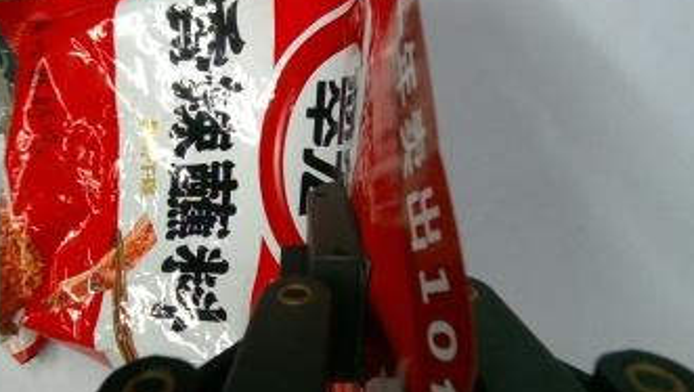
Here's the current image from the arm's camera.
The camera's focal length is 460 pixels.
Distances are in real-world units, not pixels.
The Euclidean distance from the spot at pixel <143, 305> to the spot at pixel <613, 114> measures 17.0 cm.
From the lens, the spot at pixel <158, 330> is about 14.6 cm away.
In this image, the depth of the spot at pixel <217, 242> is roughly 14.4 cm.
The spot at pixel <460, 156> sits 16.3 cm from the camera.
